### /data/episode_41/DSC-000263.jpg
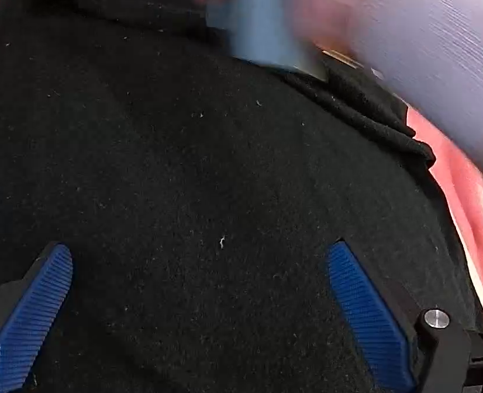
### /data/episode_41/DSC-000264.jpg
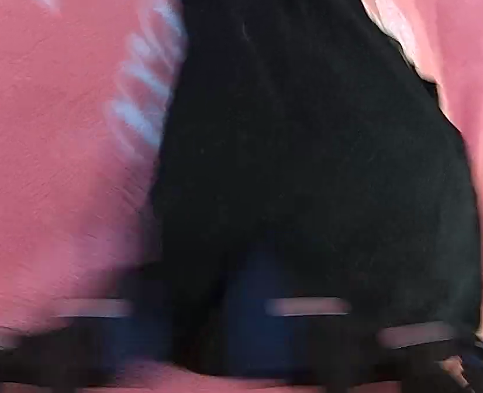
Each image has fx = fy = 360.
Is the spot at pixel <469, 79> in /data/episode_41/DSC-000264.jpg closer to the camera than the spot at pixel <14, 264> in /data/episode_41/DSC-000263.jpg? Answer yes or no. no
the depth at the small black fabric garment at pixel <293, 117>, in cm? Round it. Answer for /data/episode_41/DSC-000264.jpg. 15 cm
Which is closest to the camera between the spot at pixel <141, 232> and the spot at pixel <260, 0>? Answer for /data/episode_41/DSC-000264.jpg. the spot at pixel <141, 232>
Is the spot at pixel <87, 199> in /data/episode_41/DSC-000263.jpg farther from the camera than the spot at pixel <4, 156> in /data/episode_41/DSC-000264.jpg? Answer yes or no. yes
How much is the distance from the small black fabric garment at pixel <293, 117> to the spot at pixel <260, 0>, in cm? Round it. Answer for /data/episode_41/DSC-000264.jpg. 7 cm
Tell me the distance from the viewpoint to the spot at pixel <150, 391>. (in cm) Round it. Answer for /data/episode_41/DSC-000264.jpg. 12 cm
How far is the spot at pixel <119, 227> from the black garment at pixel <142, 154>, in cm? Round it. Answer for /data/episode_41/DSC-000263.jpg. 4 cm
